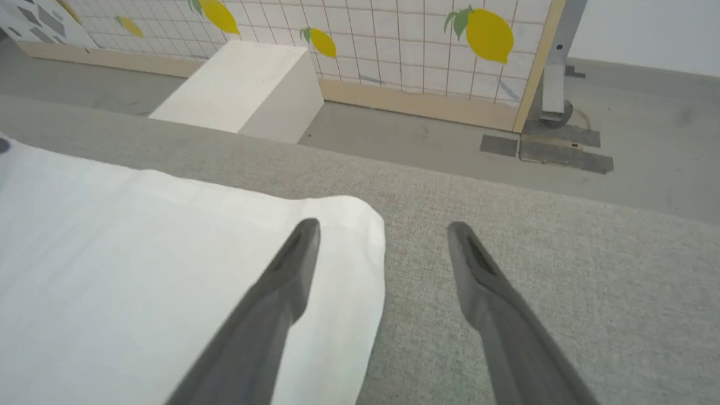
How far away does the white box at (241, 89) sit from the point where this was shot? No need to be exact. Answer: About 63 centimeters.
What's the distance from my viewpoint to pixel (102, 234)? No need to be exact. Answer: Depth: 18 centimeters.
Of the two, pixel (682, 92) and pixel (245, 178), which is closest to the camera? Answer: Pixel (245, 178).
Given pixel (493, 67) and pixel (130, 355), return the one farther from the camera. Answer: Pixel (493, 67) lies farther out.
In this image, is pixel (68, 186) over 10 centimeters away from the camera? Answer: Yes
Along the viewing direction, how far away is pixel (200, 198)? No need to be exact. Answer: It's 19 centimeters away.
From pixel (68, 186), how far is the white box at (241, 89)? No need to be exact. Answer: My estimate is 47 centimeters.
